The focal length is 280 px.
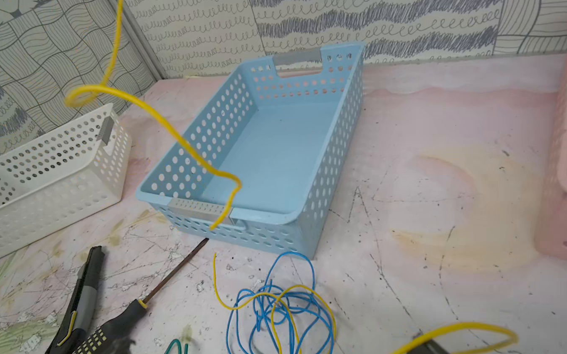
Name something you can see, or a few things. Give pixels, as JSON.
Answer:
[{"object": "yellow strand", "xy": [471, 326]}]

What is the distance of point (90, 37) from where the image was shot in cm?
69.1

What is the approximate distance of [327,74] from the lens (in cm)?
44.0

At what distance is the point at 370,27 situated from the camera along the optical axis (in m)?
0.515

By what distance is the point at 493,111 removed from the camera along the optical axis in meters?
0.362

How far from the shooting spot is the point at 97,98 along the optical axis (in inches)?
28.17

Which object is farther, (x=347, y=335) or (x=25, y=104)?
(x=25, y=104)

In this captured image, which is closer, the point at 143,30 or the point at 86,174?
the point at 86,174

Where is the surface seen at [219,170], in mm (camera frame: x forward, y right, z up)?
(431, -100, 8)

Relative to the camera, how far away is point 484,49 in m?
0.464

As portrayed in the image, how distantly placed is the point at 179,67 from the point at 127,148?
1.110ft

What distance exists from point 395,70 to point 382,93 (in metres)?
0.062

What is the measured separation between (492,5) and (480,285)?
384 millimetres

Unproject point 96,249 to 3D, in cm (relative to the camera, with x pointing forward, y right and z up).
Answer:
(38.1, -26.6, -9.7)

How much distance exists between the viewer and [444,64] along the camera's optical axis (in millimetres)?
454

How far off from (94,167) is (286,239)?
1.088 ft

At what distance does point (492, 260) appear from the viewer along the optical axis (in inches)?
9.68

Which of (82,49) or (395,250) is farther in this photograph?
(82,49)
